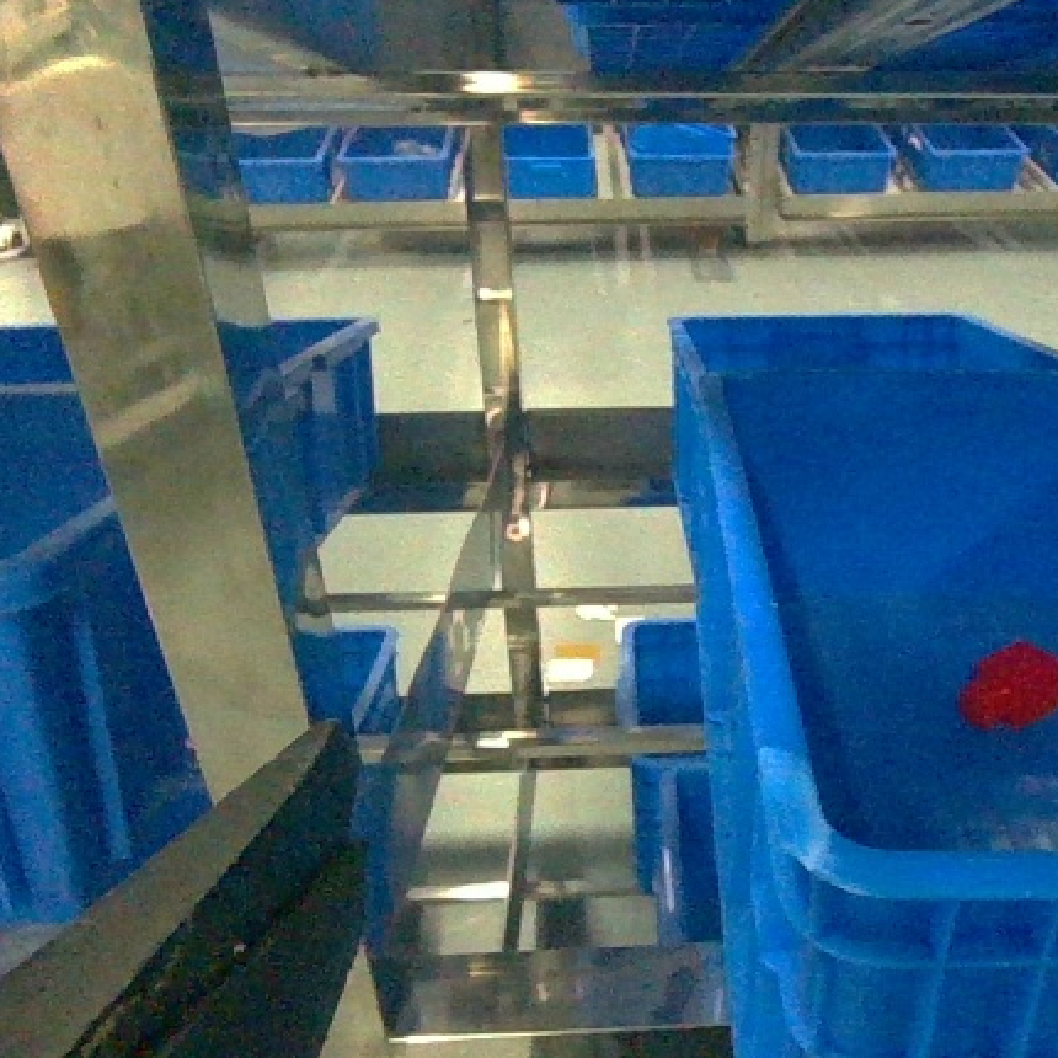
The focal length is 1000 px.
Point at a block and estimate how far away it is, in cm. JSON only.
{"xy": [1014, 685], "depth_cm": 55.9}
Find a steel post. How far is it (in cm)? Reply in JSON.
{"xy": [121, 385], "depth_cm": 24.2}
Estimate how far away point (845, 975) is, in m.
0.255
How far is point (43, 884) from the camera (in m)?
0.422
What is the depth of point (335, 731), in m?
0.095
